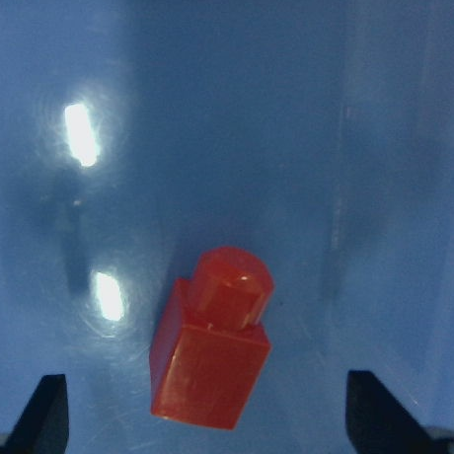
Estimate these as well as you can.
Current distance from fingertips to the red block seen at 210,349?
Approx. 1.7 cm

